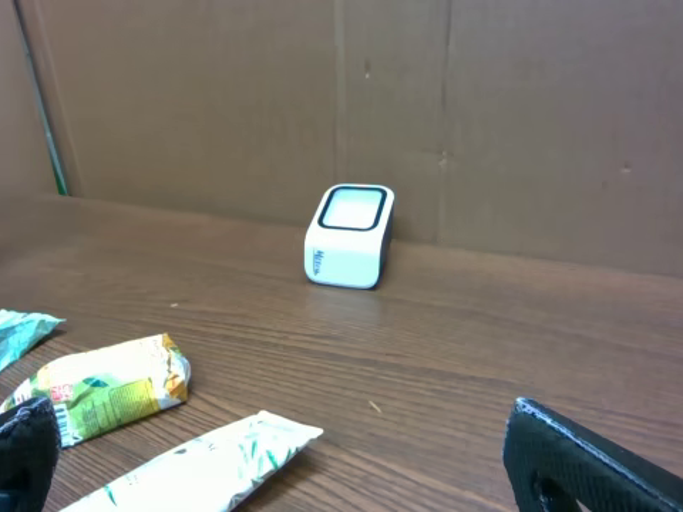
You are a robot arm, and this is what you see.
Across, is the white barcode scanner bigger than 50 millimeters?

yep

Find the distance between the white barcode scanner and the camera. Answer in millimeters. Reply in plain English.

The camera is 522 millimeters from the white barcode scanner.

